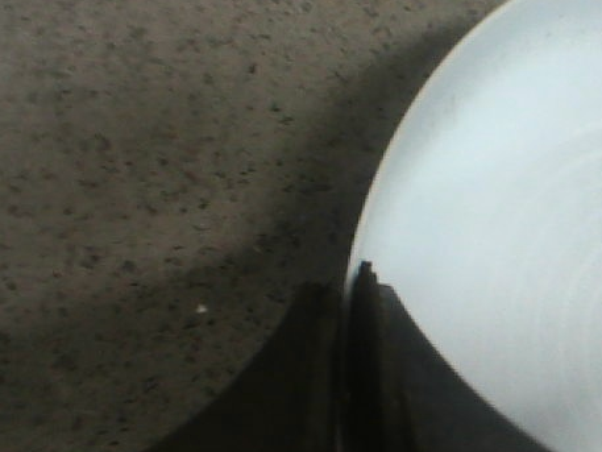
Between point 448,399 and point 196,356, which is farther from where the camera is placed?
point 196,356

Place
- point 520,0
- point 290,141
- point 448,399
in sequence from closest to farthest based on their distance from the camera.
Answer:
point 448,399, point 520,0, point 290,141

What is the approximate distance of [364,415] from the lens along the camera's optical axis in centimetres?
9.6

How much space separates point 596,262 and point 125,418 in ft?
0.42

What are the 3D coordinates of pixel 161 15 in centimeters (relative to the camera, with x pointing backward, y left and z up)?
(-18.4, 4.0, 6.0)

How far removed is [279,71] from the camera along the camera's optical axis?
0.616ft

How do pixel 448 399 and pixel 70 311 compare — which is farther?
pixel 70 311

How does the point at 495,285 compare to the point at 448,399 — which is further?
the point at 495,285

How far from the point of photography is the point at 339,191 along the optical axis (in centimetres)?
18.4

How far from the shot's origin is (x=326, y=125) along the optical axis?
0.614 ft

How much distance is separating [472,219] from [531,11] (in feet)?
0.19

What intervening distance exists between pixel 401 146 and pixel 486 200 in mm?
30

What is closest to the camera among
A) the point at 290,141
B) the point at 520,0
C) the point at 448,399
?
the point at 448,399

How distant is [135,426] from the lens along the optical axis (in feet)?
0.53

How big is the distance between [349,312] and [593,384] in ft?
0.27

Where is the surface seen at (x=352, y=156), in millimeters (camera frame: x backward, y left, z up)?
(-187, -15, 20)

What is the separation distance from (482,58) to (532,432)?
0.318ft

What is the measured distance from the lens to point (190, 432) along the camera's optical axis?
0.240 feet

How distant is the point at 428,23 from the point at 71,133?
0.11 meters

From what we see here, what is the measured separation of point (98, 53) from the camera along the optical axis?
17.8 cm

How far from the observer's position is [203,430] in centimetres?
7.4

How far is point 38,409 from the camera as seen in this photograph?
0.16 meters

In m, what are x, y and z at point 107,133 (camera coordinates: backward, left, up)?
(-0.174, 0.051, 0.025)
